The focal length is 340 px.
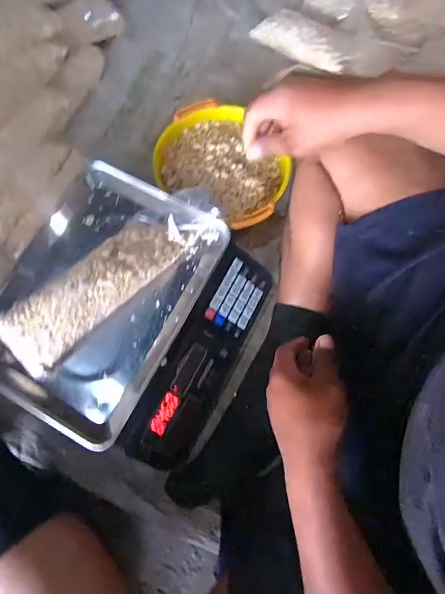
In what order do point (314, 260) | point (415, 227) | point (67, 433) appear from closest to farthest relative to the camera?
point (67, 433) → point (415, 227) → point (314, 260)

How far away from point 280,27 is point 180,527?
87.7 centimetres

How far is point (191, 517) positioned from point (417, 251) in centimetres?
45.4

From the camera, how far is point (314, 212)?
0.50 metres

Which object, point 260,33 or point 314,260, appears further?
point 260,33

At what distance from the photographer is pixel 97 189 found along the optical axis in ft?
1.62

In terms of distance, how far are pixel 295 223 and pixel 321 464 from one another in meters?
0.33

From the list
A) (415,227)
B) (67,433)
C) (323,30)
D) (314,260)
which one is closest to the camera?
(67,433)

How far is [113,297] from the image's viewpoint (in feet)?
1.38

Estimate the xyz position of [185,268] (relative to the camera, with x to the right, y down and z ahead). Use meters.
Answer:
(-0.055, -0.039, 0.478)

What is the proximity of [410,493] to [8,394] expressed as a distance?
1.446 ft

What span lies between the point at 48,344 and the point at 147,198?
0.799 feet

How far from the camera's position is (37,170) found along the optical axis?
583 millimetres

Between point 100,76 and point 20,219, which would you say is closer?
point 20,219

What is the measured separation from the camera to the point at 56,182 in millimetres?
602

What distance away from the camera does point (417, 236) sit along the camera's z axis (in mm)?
448

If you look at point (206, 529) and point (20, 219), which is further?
point (20, 219)

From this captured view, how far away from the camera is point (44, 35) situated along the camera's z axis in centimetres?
58.1

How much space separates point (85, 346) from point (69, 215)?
7.64 inches

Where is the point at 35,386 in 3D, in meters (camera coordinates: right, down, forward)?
(-0.236, 0.114, 0.406)

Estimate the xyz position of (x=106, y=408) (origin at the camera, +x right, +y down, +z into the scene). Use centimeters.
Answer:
(-14.9, 14.2, 41.8)

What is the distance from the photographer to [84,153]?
632 mm

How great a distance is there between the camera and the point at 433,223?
0.44 meters
